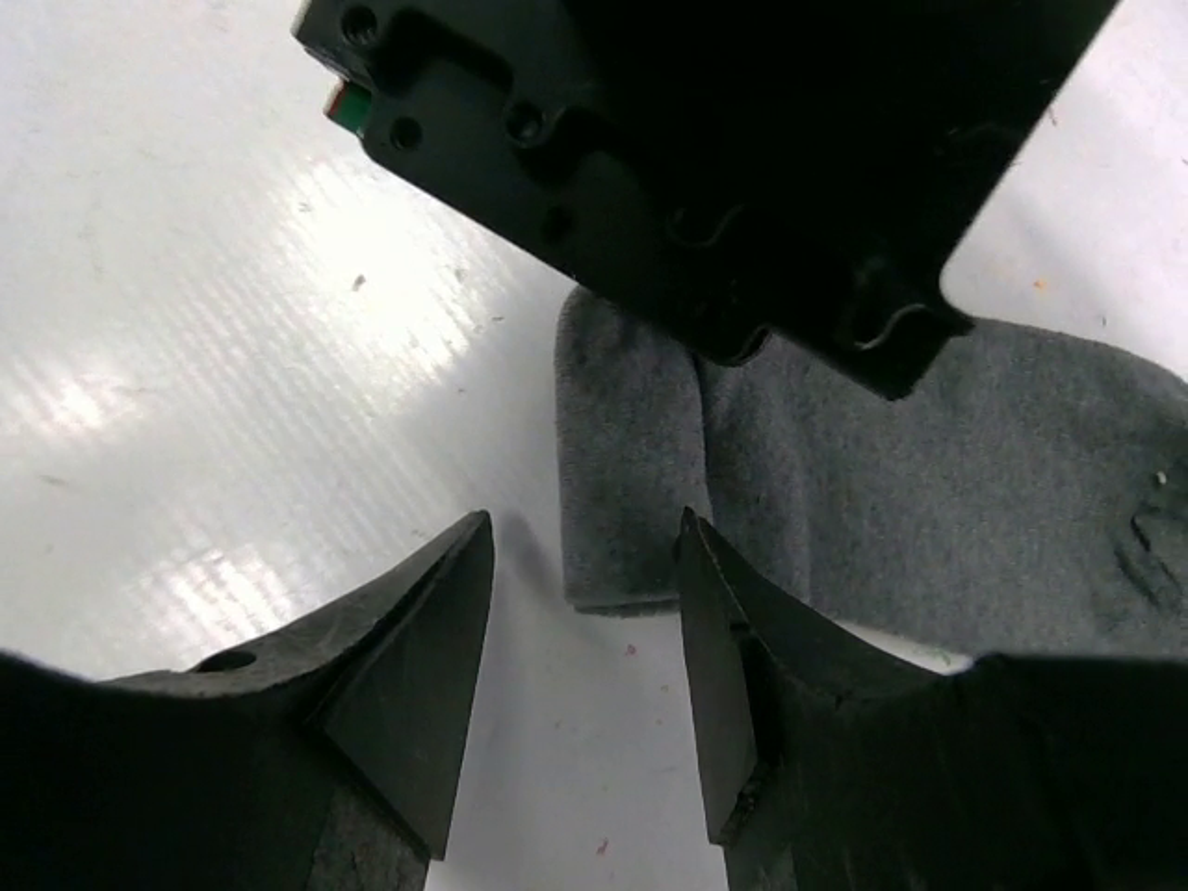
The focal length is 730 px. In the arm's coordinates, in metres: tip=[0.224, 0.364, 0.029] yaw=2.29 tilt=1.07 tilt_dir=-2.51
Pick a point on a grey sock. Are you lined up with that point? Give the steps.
Grey sock: at (999, 509)
Where the gripper would land if lowered vertically: (576, 535)
Offset right in the image ≈ 0.113 m
Offset up in the image ≈ 0.010 m
Image right, in the arm's axes = (cos(yaw), sin(yaw)) = (cos(2.29), sin(2.29)) = (-0.659, 0.752)
Image up, in the arm's axes = (-sin(yaw), cos(yaw)) = (-0.752, -0.659)
Move = offset right × image right + offset up × image up = 0.113 × (-0.659, 0.752) + 0.010 × (-0.752, -0.659) = (-0.082, 0.078) m
Goal = tip + move = (0.224, 0.364) + (-0.082, 0.078) = (0.142, 0.442) m
Length of the move = √((-0.082)² + 0.078²) = 0.113 m
Lined up (within 0.02 m)? 0.113 ≥ 0.02, so no
